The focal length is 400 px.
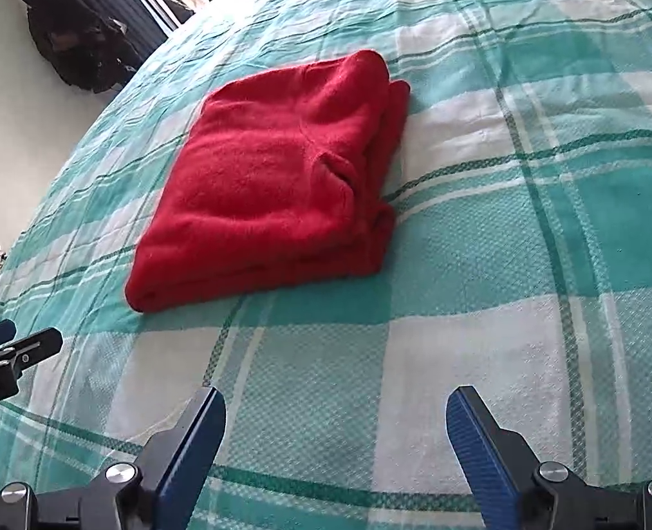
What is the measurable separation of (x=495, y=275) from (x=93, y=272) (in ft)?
1.151

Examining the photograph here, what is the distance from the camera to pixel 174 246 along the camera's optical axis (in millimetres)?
231

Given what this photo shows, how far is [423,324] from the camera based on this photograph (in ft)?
0.523

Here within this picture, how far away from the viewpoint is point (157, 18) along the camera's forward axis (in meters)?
2.153

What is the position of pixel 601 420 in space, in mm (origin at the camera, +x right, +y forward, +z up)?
(95, 105, -52)

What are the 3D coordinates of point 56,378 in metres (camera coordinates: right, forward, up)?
(-0.227, 0.268, -0.092)

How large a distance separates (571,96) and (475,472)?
0.229 meters

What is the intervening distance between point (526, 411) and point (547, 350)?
25 millimetres

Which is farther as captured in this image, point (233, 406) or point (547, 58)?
point (547, 58)

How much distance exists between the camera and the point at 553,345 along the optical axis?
0.129 meters

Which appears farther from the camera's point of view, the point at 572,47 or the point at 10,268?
the point at 10,268

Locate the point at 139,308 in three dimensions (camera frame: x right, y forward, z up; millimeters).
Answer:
(-123, 242, -28)

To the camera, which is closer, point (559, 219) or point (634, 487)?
point (634, 487)

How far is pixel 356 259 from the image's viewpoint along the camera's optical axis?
191 mm

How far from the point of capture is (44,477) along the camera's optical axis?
20.9 cm

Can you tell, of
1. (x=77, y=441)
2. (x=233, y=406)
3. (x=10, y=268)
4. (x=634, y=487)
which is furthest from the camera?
(x=10, y=268)

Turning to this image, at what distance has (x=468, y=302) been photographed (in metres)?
0.156

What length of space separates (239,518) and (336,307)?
0.349 feet

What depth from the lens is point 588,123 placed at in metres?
0.181

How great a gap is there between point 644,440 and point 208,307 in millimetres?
225

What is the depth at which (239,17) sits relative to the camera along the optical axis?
75.0 centimetres

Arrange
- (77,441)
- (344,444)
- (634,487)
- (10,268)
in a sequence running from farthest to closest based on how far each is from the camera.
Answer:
(10,268)
(77,441)
(344,444)
(634,487)

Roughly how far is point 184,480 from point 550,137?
0.228m
